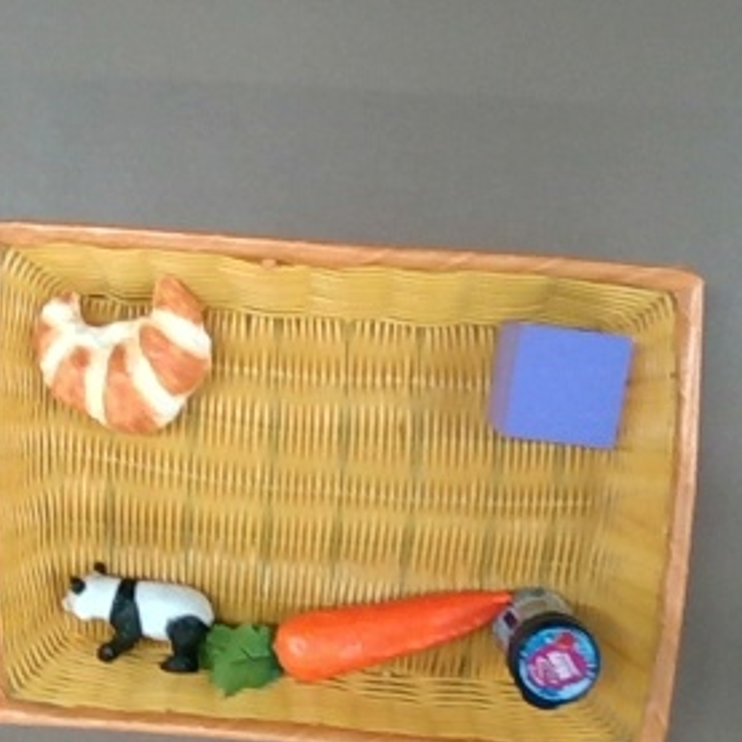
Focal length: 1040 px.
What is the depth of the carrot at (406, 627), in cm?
62.4
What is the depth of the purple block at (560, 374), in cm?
55.8
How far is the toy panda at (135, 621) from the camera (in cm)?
62.5
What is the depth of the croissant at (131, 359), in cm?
59.9
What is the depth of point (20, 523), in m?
0.619
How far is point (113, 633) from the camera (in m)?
0.645
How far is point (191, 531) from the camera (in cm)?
64.1
